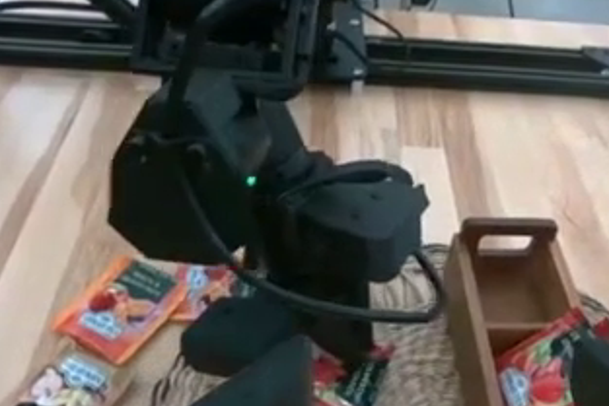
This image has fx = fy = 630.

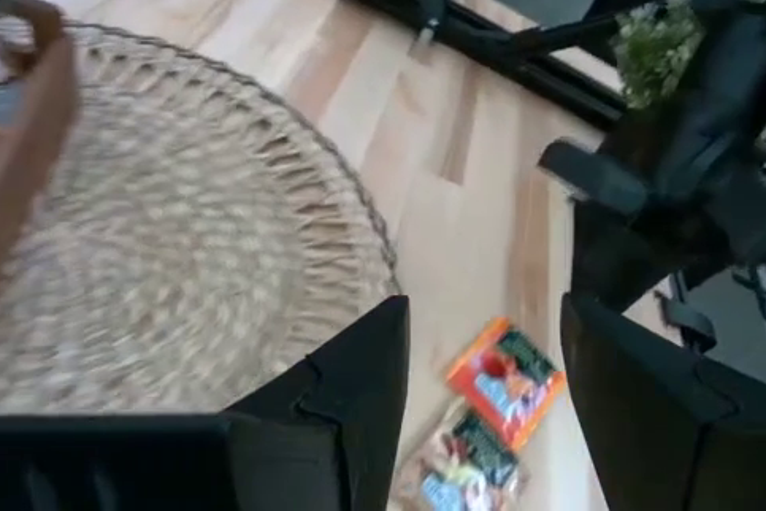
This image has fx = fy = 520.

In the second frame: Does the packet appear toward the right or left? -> Right
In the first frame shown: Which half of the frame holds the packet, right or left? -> Left
